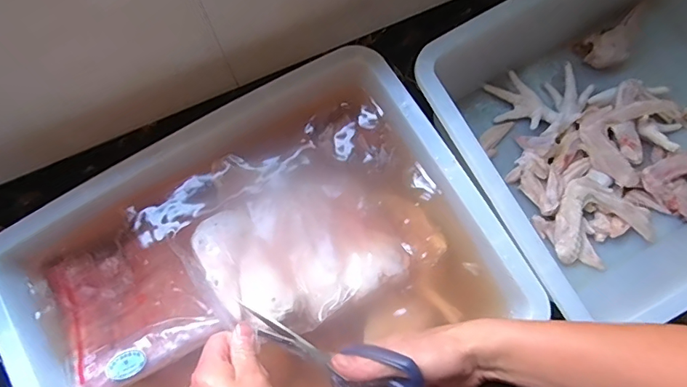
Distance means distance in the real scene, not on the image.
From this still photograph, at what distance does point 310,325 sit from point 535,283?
236 millimetres

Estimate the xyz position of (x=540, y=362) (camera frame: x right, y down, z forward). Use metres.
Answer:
(0.153, 0.131, 0.367)

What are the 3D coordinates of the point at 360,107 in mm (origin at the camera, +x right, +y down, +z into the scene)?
(20, -103, 562)

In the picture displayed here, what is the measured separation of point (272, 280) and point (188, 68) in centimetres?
27.1

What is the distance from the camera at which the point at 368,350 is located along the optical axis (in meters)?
0.370

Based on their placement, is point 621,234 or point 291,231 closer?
point 291,231

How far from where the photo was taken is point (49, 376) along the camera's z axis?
1.542 ft

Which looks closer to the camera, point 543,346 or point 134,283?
point 543,346

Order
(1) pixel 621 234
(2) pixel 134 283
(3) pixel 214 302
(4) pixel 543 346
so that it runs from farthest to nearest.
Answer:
(1) pixel 621 234, (2) pixel 134 283, (3) pixel 214 302, (4) pixel 543 346

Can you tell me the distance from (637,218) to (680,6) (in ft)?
1.021

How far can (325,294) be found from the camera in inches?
19.67

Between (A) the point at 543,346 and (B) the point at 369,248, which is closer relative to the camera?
(A) the point at 543,346

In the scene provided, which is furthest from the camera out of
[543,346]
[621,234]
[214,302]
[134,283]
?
[621,234]

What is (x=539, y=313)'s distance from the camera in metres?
0.475

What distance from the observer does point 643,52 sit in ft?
2.367

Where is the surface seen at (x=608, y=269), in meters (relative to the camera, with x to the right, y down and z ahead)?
(0.343, 0.099, 0.612)

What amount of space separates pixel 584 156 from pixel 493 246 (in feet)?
0.785

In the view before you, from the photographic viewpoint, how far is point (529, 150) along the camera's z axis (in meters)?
0.640

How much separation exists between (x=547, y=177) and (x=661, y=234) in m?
0.161

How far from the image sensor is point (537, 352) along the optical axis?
36.9cm

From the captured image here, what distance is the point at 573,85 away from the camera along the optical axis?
25.87 inches

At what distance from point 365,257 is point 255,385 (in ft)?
0.617

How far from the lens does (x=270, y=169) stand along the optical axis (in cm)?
56.0
